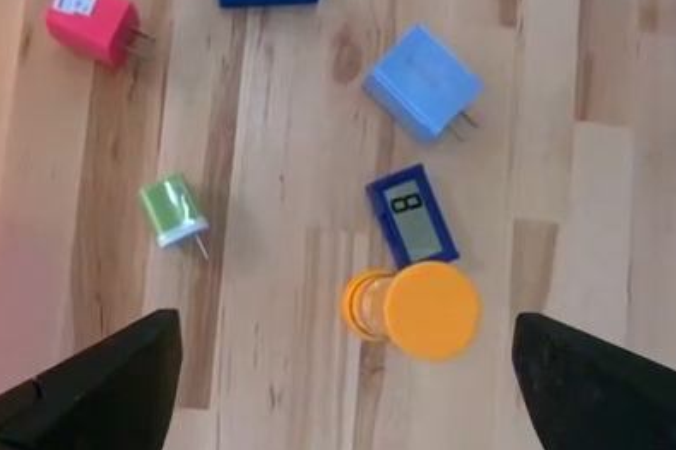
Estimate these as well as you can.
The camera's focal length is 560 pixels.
To list the lavender adapter after the red plug near [93, 23] when naming things across the image from one edge to the other, which edge, right or left, do you begin at?
left
Suppose the robot spins its wrist half a turn around the camera's viewing axis. Would the green plug near [166, 209] then appear left or right of the lavender adapter?
right
To make the red plug near [93, 23]'s bounding box enclose the orange hourglass as well, do you extend it on the right or left side?
right
Project the centers of the orange hourglass and the green plug near [166, 209] onto the image's horizontal axis. Which end of the resulting interval, left or right, comes from the orange hourglass?
right
Suppose the image is mirrored top-to-bottom; is the red plug near [93, 23] then positioned lower in it than the orange hourglass?
yes
